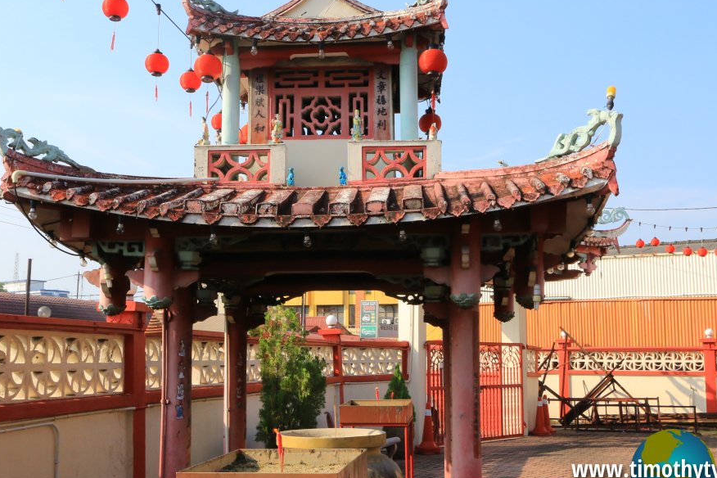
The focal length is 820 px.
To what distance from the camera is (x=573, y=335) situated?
3400 cm

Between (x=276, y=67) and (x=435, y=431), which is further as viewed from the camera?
(x=435, y=431)

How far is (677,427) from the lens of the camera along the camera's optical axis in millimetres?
23434

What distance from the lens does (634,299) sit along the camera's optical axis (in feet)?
109

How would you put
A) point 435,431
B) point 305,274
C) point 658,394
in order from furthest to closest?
point 658,394 > point 435,431 > point 305,274

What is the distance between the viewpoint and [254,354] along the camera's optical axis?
573 inches

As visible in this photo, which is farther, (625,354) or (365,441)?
(625,354)

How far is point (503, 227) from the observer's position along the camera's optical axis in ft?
24.7

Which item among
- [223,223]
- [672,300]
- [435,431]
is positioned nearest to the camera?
[223,223]

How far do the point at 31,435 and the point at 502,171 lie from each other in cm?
531

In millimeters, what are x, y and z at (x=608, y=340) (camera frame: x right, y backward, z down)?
(10263, -33797, 4177)

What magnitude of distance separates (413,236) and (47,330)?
13.0ft

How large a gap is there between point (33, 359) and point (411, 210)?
4.38 metres

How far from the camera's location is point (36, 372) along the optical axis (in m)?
8.39

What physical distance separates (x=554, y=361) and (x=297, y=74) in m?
20.3

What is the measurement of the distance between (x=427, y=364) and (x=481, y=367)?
3.19 metres

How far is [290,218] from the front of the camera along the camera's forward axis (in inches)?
276

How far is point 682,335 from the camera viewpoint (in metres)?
32.2

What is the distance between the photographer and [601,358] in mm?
26777

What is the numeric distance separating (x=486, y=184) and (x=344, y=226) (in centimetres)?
143

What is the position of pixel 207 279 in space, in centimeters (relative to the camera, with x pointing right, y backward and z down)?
(-166, -901, 44)

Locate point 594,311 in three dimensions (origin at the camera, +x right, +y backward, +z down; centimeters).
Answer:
(978, -3409, 300)
